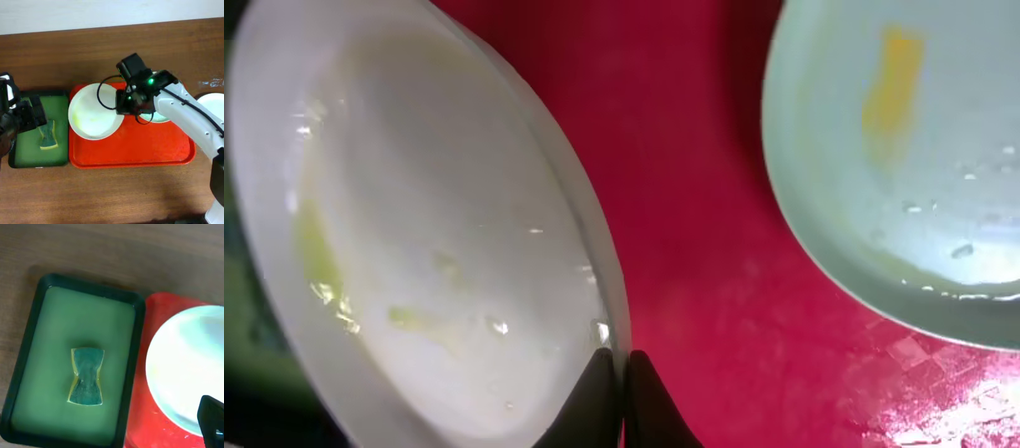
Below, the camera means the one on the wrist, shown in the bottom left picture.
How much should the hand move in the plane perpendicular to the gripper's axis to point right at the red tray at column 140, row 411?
2.7 in to the right, then 7.8 in down

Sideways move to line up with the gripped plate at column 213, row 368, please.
6.3 in to the right

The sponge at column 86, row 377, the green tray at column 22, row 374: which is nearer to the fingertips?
the sponge

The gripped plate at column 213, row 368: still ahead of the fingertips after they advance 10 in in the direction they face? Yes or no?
no

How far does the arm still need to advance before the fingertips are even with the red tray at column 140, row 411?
7.4 in

